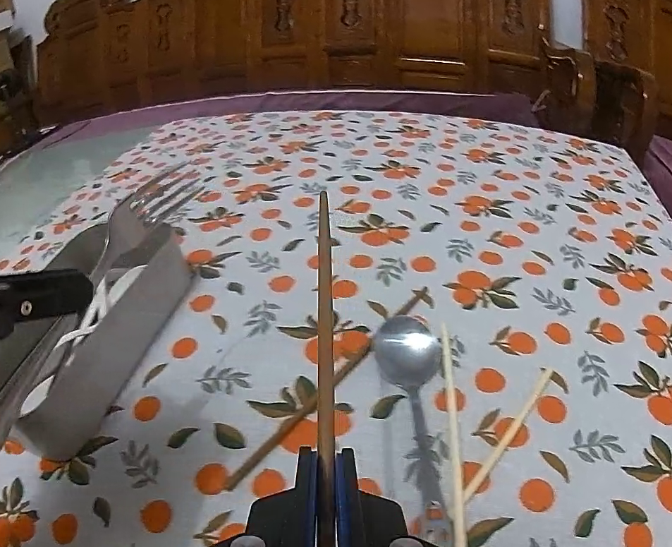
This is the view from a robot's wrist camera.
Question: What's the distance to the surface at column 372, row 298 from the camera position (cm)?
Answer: around 33.6 cm

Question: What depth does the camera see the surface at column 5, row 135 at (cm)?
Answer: around 149.0 cm

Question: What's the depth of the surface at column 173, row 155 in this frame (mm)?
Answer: around 647 mm

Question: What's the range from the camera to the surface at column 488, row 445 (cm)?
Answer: around 22.8 cm

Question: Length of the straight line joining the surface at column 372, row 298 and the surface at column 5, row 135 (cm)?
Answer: around 202.8 cm

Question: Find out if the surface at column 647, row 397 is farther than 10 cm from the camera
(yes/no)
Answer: yes

